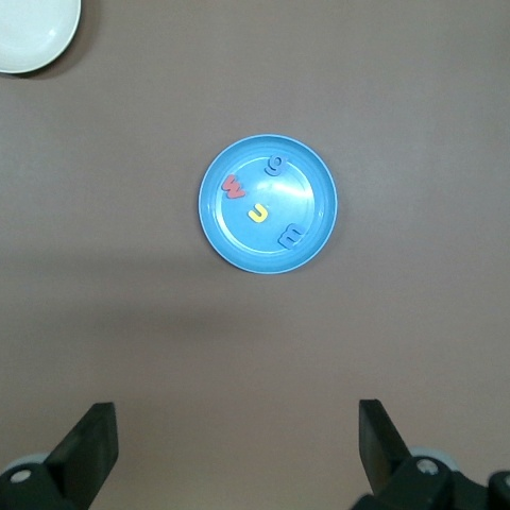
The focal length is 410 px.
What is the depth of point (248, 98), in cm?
59.0
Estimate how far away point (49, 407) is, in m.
0.64
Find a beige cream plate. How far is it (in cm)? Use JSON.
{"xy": [9, 32], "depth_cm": 57.3}
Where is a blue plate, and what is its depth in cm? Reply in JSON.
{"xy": [307, 189], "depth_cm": 60.0}
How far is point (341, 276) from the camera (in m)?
0.62
